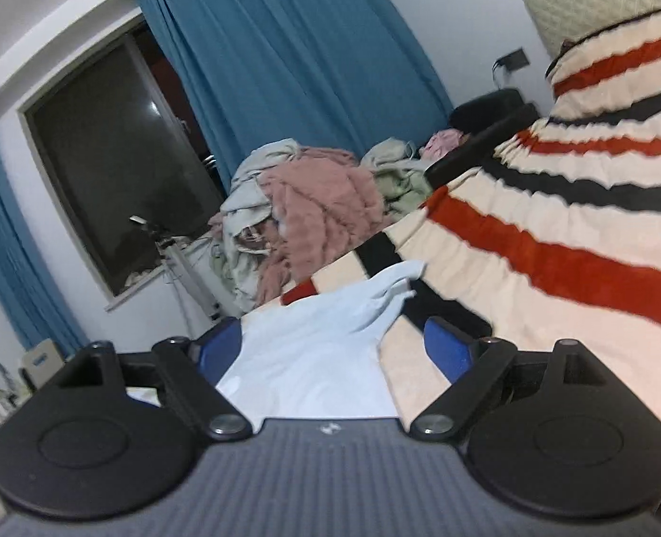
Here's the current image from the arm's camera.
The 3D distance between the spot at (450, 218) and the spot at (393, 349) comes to 0.36 m.
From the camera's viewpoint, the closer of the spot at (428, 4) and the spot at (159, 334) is the spot at (428, 4).
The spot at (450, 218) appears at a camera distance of 0.73 m.
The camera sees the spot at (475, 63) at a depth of 1.52 m.
